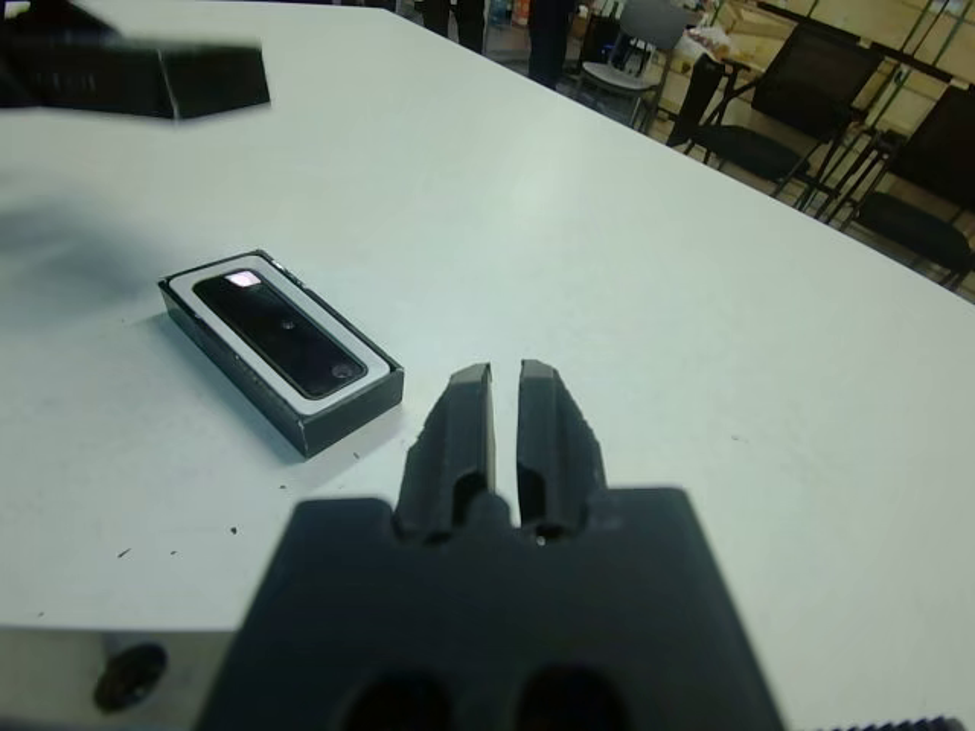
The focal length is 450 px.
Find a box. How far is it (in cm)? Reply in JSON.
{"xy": [313, 422], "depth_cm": 16.5}
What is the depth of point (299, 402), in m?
0.166
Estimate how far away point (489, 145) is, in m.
0.441
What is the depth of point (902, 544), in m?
0.210
